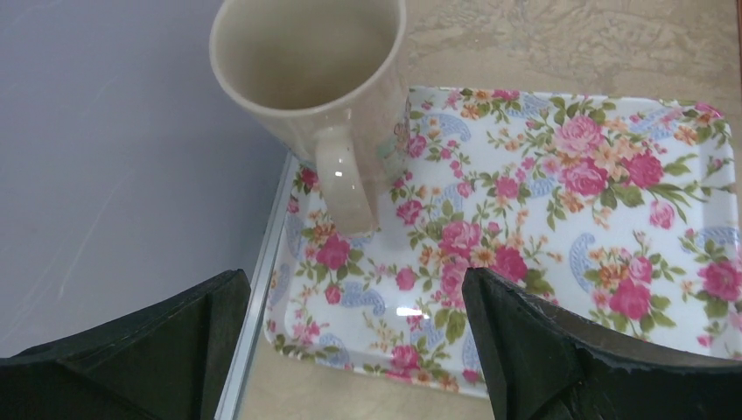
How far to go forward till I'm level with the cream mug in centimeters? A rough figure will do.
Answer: 14 centimetres ahead.
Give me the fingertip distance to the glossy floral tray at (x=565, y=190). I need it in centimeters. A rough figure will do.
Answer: Something like 19 centimetres.
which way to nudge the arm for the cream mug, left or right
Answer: Left.
